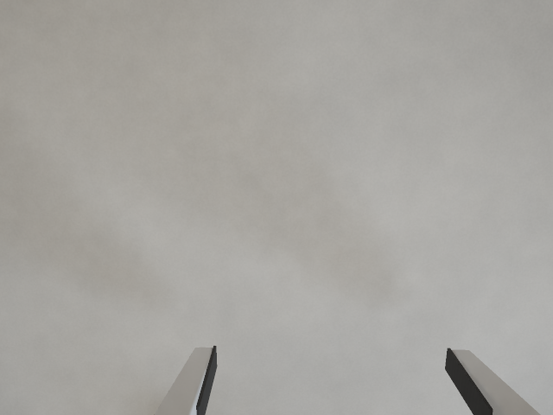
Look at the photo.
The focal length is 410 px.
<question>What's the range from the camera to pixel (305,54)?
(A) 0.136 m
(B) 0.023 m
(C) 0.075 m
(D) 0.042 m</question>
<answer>A</answer>
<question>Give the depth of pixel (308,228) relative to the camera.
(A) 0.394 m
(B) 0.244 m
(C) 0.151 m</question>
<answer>C</answer>
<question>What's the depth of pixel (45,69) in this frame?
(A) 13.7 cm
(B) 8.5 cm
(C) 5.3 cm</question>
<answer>A</answer>
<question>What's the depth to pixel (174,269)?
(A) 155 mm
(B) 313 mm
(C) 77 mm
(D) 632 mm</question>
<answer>A</answer>
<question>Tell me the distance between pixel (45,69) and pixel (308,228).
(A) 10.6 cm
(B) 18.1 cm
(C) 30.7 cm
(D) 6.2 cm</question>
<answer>A</answer>
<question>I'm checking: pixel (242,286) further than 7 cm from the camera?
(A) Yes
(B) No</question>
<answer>A</answer>
